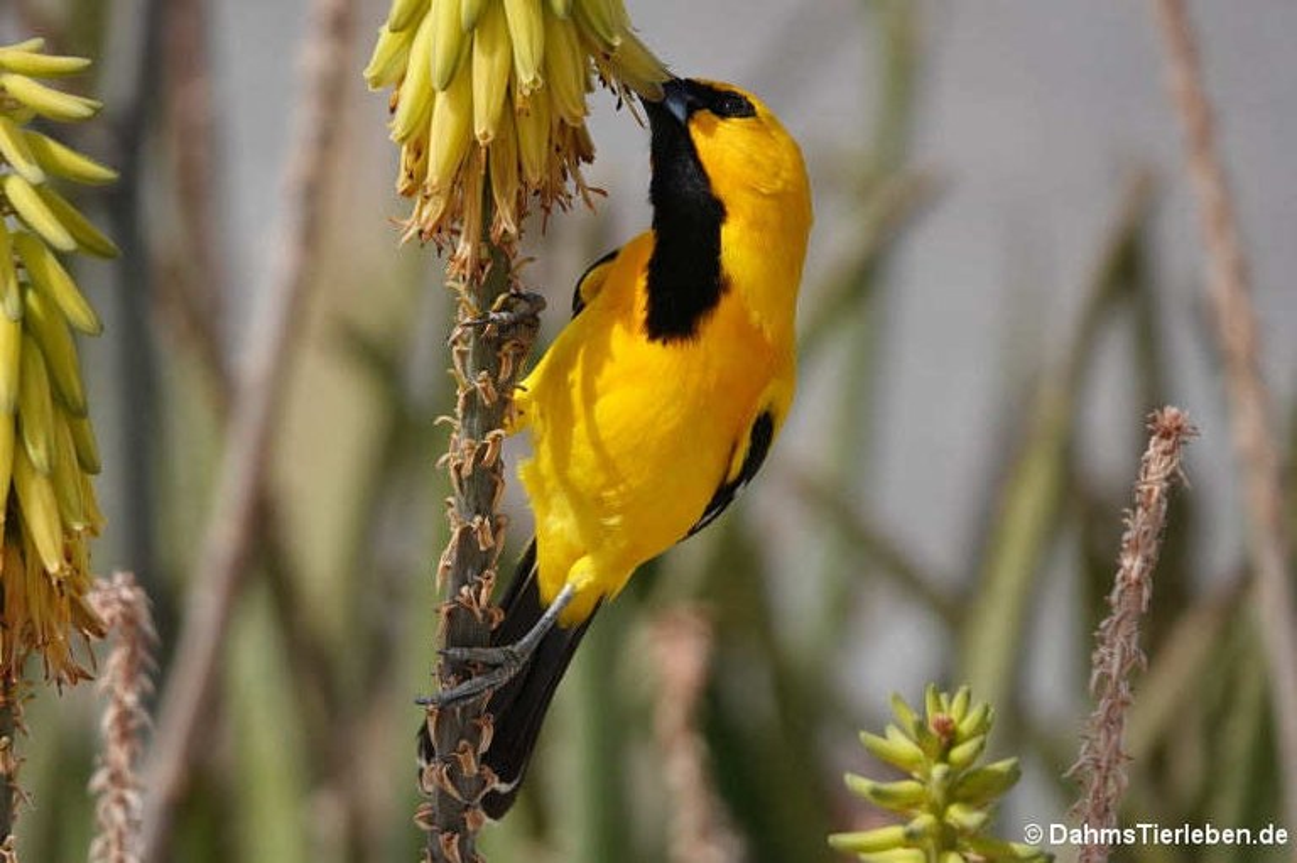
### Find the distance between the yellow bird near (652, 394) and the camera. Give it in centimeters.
71.2 cm.

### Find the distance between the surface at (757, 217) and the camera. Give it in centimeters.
72.9 cm.

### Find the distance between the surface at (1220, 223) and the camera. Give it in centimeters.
80.5 cm.

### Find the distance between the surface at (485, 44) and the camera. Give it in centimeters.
57.4 cm.

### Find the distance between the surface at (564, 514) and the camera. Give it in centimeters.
75.0 cm.

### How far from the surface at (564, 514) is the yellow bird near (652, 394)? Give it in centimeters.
5.2 cm.

